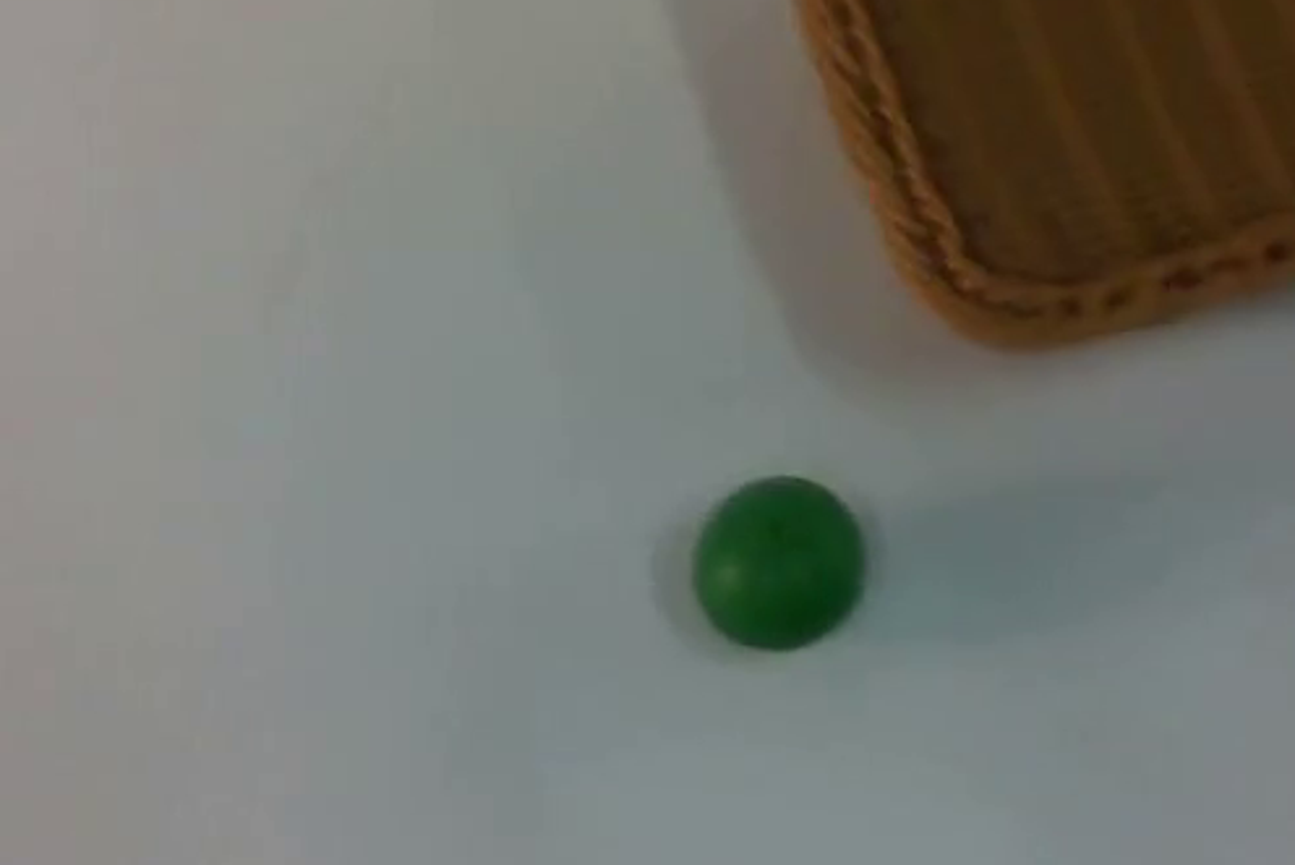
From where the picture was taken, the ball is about 0.380 m away.
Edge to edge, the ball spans 0.042 m.
